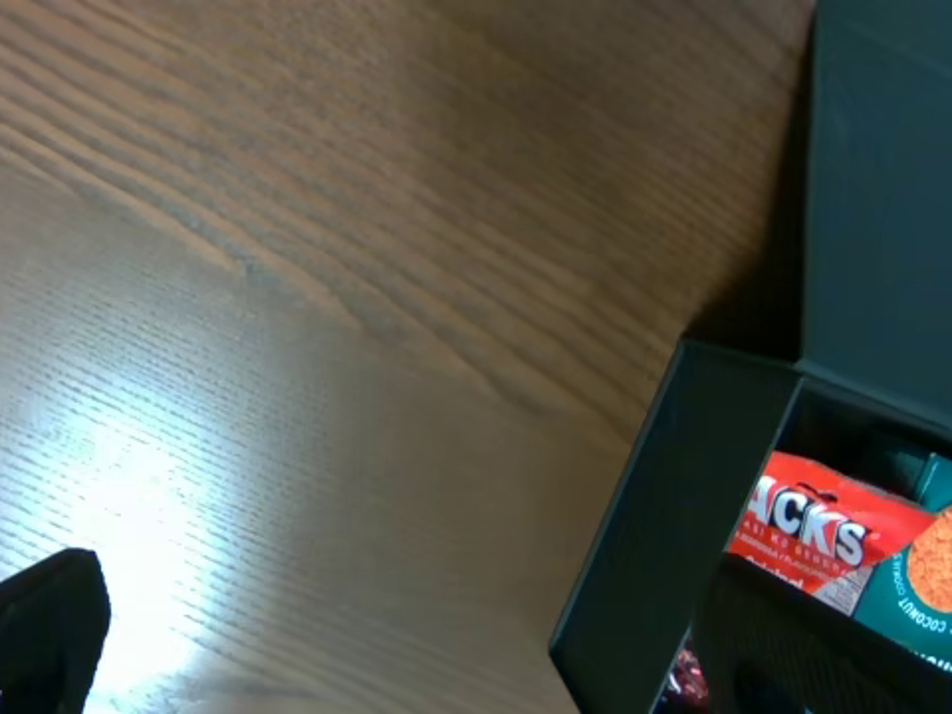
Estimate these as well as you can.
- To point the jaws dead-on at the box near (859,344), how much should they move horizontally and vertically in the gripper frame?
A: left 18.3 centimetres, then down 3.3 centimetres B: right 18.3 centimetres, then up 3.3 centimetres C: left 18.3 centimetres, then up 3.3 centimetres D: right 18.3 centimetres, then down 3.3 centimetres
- D
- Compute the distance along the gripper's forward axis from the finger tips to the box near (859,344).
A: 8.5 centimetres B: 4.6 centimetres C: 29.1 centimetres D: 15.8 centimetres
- D
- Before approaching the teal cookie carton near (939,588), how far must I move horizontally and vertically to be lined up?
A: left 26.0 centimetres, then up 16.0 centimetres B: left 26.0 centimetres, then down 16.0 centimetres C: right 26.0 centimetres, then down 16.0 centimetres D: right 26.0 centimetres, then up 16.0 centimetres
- C
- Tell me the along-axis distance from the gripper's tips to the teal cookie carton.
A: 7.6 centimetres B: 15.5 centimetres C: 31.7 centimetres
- B
